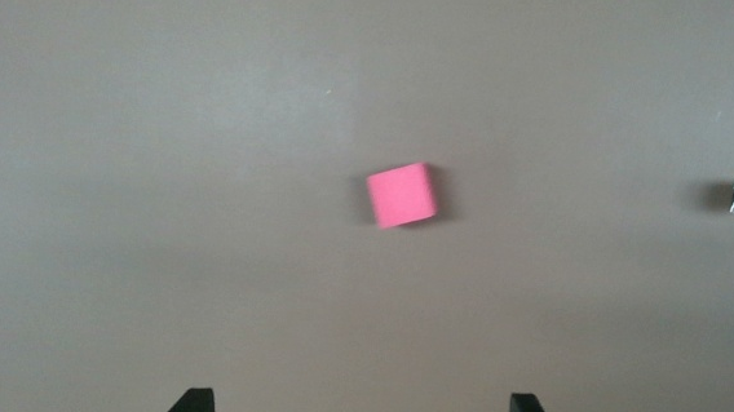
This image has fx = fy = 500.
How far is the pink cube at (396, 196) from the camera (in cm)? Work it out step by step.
True size ≈ 6.4 cm
Opposite edges: (373, 202), (431, 188)
Size in pixels = √((431 − 373)² + (202 − 188)²) = 60 px
Depth = focal length × true size ÷ size in pixels = 500 × 6.4 ÷ 60 = 53.3 cm
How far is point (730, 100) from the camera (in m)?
0.529
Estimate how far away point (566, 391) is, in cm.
60.0
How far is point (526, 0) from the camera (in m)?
0.546
